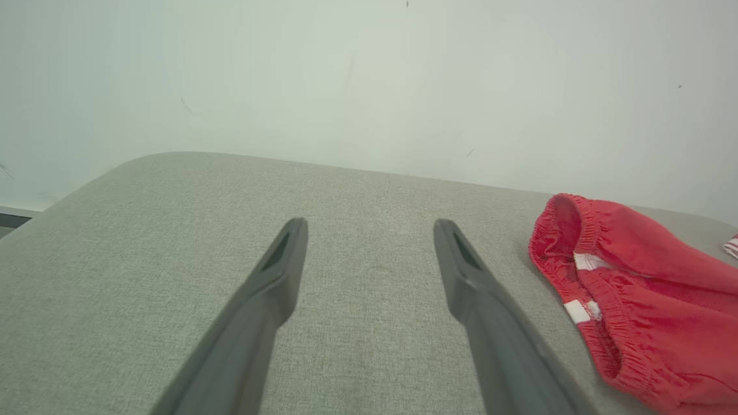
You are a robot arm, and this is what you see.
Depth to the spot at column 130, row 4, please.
52.6 cm

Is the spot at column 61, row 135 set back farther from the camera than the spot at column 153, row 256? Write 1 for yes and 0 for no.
1

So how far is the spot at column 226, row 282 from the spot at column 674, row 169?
94.4 cm

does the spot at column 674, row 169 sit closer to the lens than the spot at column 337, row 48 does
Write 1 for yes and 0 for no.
0

